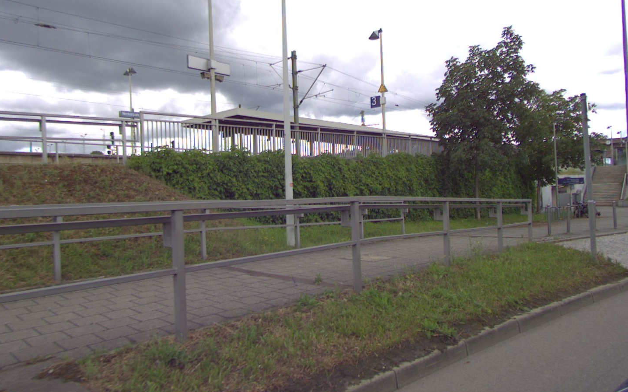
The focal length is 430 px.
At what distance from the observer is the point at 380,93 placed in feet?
67.4

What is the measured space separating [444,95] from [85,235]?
59.4 ft

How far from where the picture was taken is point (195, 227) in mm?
8176

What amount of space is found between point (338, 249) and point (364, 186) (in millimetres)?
7288

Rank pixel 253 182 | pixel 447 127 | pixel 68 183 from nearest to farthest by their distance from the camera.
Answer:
pixel 68 183, pixel 253 182, pixel 447 127

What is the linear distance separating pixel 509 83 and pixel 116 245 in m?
19.6

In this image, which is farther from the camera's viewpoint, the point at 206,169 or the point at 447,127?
the point at 447,127

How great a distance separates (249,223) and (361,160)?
7.67 m

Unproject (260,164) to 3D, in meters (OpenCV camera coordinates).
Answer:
(-1.55, -0.90, 12.55)

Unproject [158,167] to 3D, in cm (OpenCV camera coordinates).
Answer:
(-373, -67, 1014)

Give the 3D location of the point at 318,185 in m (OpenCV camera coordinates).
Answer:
(0.12, -0.33, 14.35)

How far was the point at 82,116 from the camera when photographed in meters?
9.13

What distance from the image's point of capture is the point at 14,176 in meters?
7.33

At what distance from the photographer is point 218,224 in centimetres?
901

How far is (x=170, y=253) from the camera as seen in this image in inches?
281

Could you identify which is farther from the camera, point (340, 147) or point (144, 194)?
point (340, 147)

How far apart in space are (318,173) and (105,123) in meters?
6.95

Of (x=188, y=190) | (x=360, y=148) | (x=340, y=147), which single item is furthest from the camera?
(x=360, y=148)

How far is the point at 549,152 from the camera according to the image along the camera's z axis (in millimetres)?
31744

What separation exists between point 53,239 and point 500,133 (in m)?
18.8

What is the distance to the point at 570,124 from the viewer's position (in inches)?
1193

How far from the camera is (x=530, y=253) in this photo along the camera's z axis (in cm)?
814

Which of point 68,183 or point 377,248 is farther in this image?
point 377,248
